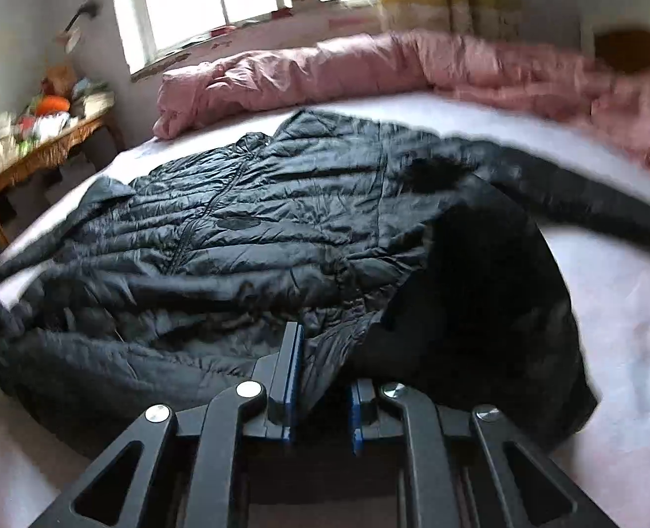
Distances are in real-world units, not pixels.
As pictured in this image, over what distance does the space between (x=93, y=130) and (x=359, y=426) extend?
1.672 m

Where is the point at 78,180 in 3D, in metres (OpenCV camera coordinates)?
(-1.323, -0.434, 1.193)

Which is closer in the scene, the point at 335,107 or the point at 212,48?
the point at 335,107

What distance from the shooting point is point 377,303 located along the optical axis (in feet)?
0.633

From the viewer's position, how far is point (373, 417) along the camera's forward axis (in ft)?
0.243

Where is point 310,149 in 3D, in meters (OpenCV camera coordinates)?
(-0.021, -0.170, 0.432)

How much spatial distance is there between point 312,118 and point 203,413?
496mm

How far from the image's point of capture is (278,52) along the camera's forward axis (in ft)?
2.808

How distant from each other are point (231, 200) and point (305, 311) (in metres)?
0.203

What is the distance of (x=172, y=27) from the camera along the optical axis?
1.071 meters

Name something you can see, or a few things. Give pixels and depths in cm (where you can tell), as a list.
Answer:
- jacket (251,217): 30.6 cm
- cluttered carved side table (38,142)
- sleeve (621,212)

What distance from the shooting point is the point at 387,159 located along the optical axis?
0.361 m

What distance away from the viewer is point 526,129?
0.465 m

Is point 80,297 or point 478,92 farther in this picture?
point 478,92

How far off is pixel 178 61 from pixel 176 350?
4.733ft

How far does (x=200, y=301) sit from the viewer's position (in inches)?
8.01

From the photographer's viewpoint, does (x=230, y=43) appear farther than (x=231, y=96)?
Yes

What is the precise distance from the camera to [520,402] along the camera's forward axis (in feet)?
0.378
